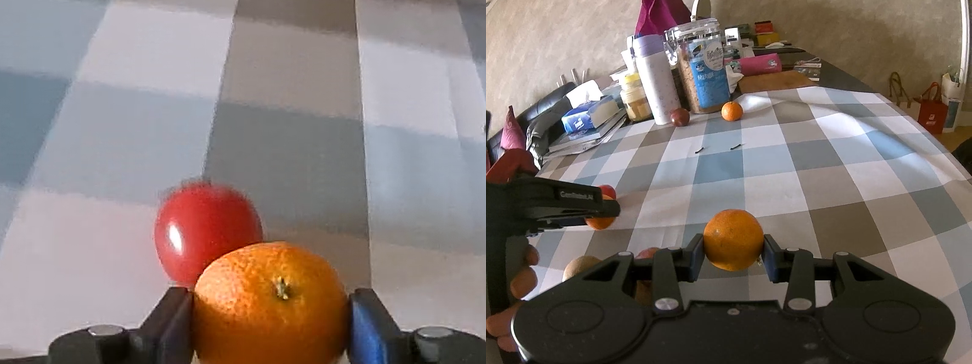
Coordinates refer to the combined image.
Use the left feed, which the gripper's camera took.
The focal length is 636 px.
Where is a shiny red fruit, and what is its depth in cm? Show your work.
Location: (206, 231)
Edge pixels: (157, 254), (246, 197)
Size in the image = √((246 − 157)² + (254 − 197)²) = 106 px
Actual size ≈ 3.3 cm
Depth = focal length × actual size ÷ size in the image = 636 × 3.3 ÷ 106 = 19.8 cm
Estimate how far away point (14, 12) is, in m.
0.299
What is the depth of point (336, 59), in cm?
31.0
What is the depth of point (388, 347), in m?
0.106
